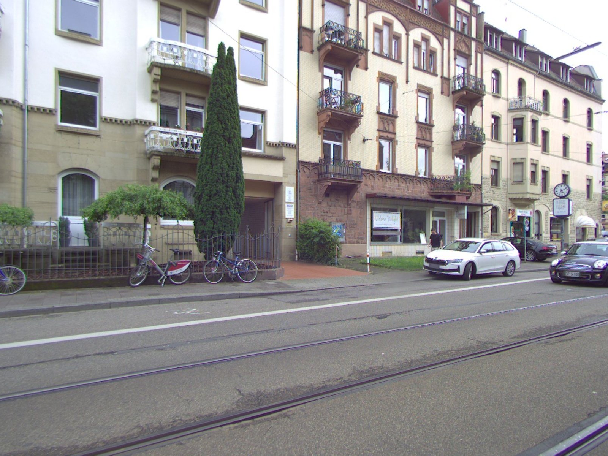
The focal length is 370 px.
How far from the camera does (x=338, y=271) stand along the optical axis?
46.7ft

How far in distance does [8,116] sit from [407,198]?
20525 millimetres

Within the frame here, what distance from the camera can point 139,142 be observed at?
605 inches

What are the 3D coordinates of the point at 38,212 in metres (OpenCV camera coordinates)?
(-9.88, -0.55, 13.84)

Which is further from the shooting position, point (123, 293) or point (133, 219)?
point (133, 219)

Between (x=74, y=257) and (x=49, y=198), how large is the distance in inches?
156

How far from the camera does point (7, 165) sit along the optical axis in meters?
13.0

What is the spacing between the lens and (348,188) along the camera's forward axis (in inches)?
838

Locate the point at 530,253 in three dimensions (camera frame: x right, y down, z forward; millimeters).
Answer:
(14198, 1531, 23637)

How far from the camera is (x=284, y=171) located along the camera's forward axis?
19.2m

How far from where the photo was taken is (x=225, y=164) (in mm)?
11942

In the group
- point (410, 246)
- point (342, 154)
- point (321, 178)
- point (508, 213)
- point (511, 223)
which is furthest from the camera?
point (511, 223)

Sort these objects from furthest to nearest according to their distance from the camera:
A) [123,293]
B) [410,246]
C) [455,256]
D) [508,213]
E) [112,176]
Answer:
[508,213], [410,246], [112,176], [455,256], [123,293]

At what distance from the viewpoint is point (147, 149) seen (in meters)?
14.8

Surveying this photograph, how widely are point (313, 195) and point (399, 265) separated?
646 cm

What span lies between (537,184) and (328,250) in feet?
84.6

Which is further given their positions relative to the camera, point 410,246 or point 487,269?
point 410,246

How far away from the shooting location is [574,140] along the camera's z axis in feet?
122

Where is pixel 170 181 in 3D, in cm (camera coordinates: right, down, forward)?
(-597, -199, 1664)

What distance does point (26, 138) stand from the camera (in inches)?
538

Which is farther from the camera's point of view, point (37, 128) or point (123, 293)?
point (37, 128)

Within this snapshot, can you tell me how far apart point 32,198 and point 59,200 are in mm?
985

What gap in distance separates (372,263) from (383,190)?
7.20 m
